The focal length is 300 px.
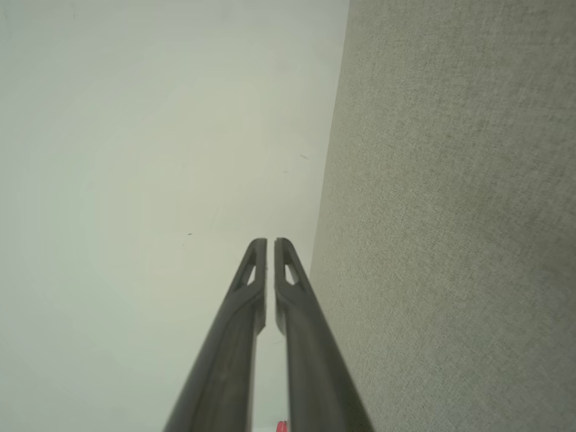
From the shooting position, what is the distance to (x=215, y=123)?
54.1 centimetres

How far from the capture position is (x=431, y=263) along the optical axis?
178mm

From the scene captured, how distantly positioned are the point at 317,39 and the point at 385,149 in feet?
1.188

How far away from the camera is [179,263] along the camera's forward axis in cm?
68.6

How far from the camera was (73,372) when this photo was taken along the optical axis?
0.830 meters

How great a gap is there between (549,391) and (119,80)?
0.626 m

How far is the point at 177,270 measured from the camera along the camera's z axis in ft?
2.284

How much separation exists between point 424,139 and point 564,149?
82 mm

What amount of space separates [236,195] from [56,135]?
35.4cm

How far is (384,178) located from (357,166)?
57 millimetres

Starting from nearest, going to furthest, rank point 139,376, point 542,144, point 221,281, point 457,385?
point 542,144
point 457,385
point 221,281
point 139,376

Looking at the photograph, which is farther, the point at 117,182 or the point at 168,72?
the point at 117,182

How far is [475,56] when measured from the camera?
0.144 meters

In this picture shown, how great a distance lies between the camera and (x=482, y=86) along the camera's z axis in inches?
5.51

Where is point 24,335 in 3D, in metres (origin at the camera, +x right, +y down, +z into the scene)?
(-0.713, 0.325, 0.745)

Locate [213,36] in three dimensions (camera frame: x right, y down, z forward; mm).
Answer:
(-123, -297, 473)

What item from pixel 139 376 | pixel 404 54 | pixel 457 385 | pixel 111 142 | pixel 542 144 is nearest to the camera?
pixel 542 144

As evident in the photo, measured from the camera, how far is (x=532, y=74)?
116 millimetres

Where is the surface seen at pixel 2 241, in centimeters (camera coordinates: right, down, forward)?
(-63.4, 5.7, 60.9)

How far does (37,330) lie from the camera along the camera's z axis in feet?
2.432

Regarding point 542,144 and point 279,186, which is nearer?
point 542,144

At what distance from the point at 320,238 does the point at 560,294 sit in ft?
1.069

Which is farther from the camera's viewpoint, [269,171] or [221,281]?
[221,281]
